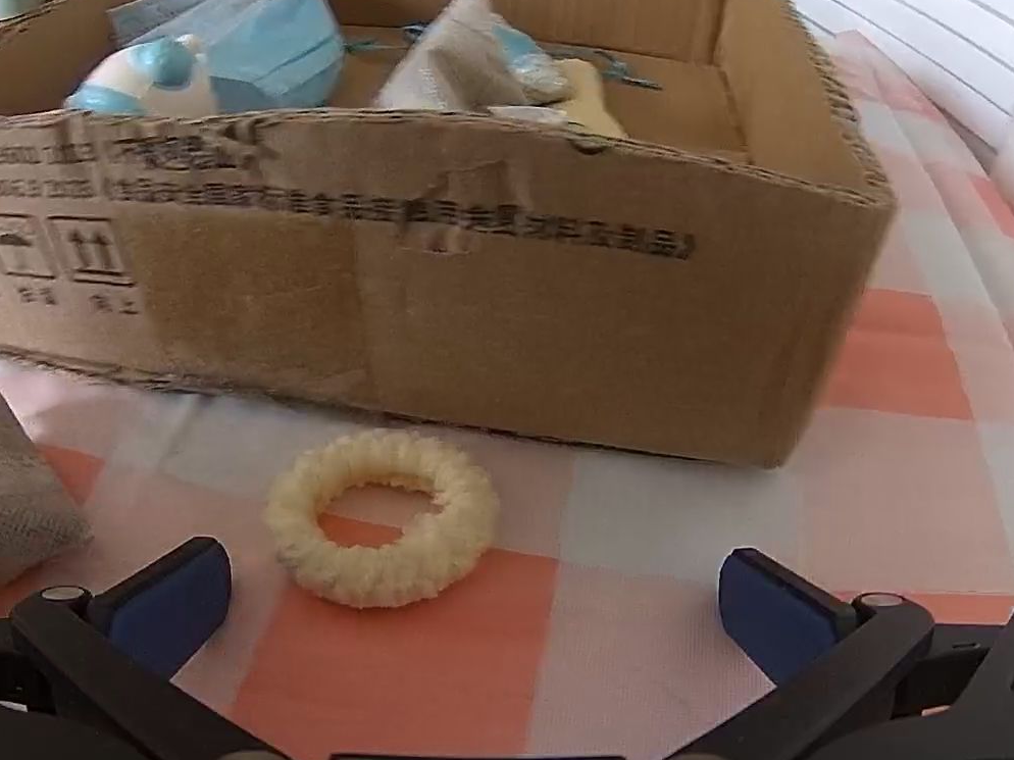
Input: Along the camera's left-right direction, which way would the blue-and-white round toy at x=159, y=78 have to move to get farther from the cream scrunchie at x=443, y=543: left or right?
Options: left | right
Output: left
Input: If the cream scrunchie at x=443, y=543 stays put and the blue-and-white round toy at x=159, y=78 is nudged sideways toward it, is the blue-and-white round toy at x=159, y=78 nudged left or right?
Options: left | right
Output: right
